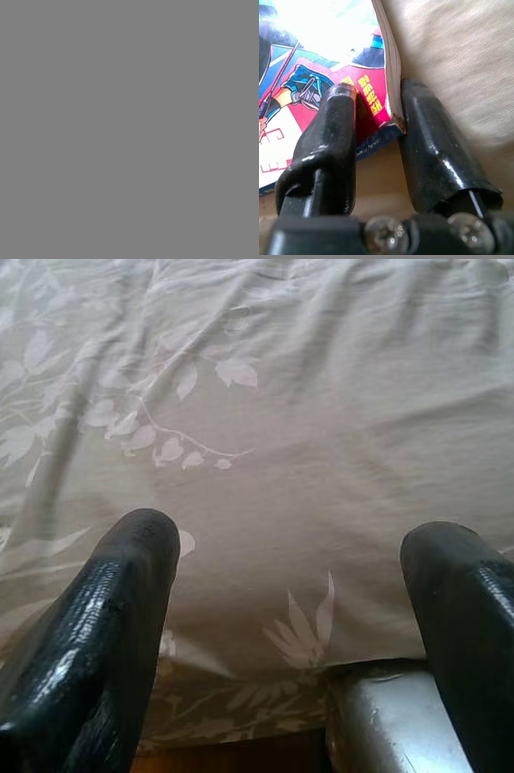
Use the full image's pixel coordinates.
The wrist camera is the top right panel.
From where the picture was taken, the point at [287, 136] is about 4.4 inches away.
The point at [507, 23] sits 3.3 inches from the camera.
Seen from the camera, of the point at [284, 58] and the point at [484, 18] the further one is the point at [284, 58].
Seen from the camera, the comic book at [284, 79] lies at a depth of 4.6 inches.
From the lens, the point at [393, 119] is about 2.9 inches away.
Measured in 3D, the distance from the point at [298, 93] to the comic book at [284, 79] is 0.6 inches.
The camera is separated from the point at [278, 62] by 4.7 inches.
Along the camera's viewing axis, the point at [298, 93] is 4.4 inches out.
